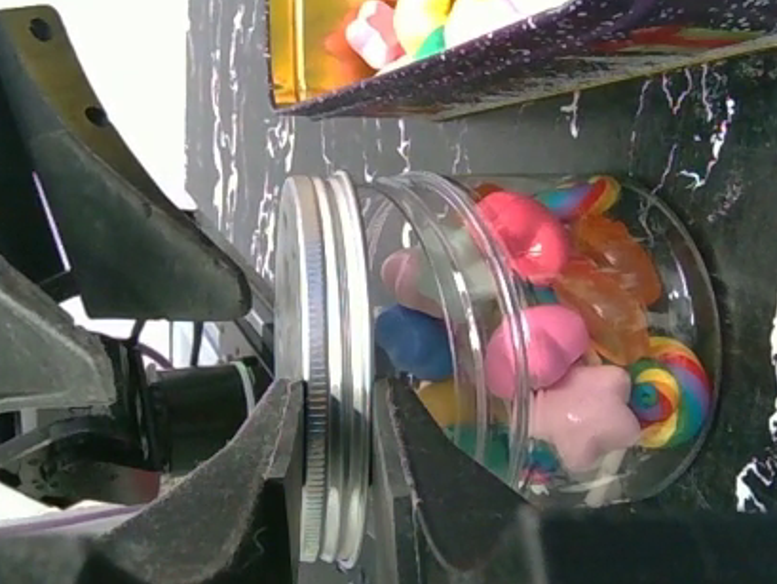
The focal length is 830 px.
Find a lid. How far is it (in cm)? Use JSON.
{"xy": [320, 259], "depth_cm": 14.8}
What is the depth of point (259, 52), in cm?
47.0
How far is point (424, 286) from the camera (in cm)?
15.8
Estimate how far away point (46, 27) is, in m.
0.26
